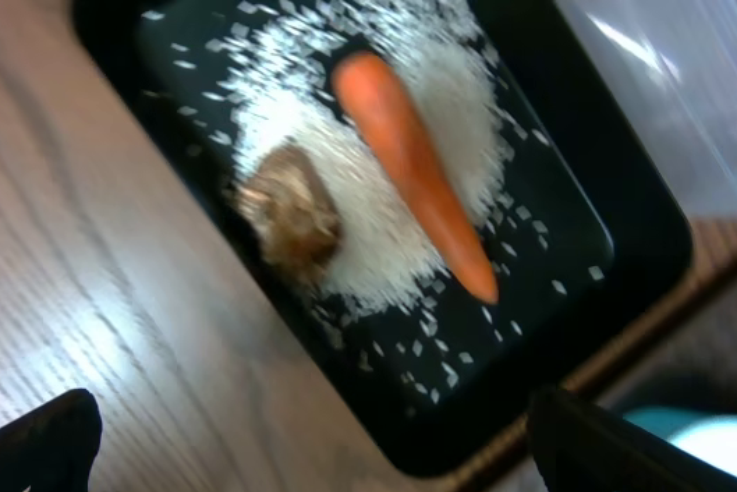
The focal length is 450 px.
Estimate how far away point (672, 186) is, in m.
0.259
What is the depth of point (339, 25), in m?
0.231
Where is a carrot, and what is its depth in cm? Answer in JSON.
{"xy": [374, 98], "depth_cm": 20.7}
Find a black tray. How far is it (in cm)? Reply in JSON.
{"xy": [606, 209], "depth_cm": 25.0}
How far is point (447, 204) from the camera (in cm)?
21.8
